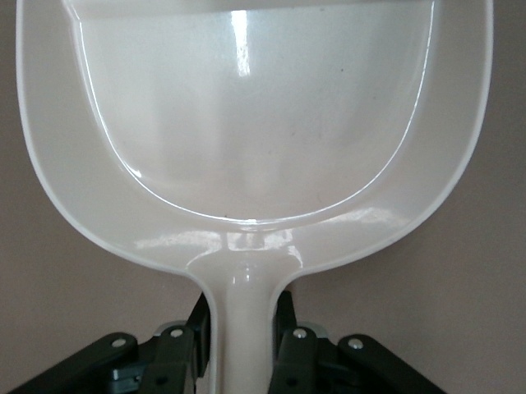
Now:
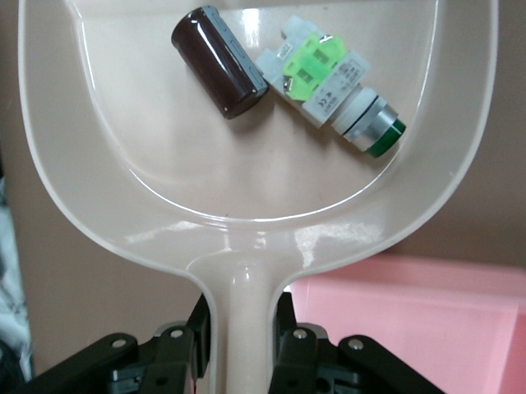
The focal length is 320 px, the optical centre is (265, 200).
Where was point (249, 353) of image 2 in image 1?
moved
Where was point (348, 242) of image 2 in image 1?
moved
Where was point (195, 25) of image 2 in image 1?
out of view
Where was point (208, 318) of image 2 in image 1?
on the gripper
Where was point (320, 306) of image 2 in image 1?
out of view
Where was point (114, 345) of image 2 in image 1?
on the gripper
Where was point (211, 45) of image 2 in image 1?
out of view
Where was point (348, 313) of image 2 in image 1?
out of view
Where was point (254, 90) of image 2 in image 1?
out of view
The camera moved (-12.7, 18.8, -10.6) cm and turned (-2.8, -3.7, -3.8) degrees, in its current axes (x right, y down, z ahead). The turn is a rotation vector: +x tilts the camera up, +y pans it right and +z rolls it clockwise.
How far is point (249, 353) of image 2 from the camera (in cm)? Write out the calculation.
Same point in image 1: it moved, so can't triangulate
Estimated depth ≈ 13.7 cm
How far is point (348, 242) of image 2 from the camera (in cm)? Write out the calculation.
Same point in image 1: it moved, so can't triangulate
Estimated depth ≈ 15.5 cm
